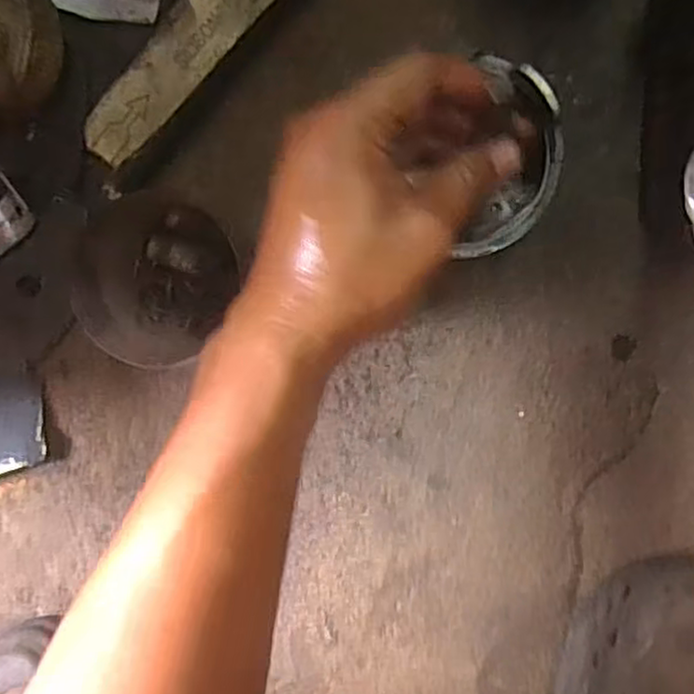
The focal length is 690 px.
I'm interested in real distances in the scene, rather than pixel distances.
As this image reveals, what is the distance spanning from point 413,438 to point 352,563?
0.295 feet

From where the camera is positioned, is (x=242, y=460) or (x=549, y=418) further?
(x=549, y=418)

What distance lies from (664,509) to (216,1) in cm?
39.9

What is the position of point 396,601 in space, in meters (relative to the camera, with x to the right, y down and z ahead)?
(0.032, 0.163, 0.437)

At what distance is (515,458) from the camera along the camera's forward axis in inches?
16.61

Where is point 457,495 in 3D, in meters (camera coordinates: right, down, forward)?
(0.069, 0.093, 0.427)

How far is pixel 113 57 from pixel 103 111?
3.3 cm

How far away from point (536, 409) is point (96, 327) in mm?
252

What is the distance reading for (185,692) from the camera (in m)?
0.23

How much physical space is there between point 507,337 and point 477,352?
0.79 inches

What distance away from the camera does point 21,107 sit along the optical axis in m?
0.38

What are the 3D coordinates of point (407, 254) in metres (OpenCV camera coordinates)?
(0.023, -0.034, 0.254)

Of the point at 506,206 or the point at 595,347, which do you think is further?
the point at 595,347

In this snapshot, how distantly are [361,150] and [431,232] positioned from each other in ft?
0.13

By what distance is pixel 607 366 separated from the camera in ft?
1.34

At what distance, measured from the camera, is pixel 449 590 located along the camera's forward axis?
17.08 inches

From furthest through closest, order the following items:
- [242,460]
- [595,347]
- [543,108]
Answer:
[595,347], [543,108], [242,460]

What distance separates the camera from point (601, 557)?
424 millimetres

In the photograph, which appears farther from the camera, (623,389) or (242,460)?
(623,389)

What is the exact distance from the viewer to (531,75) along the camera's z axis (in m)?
0.31

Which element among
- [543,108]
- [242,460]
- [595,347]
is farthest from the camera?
[595,347]

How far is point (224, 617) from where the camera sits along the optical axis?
237 millimetres

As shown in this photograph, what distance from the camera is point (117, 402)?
44.1cm
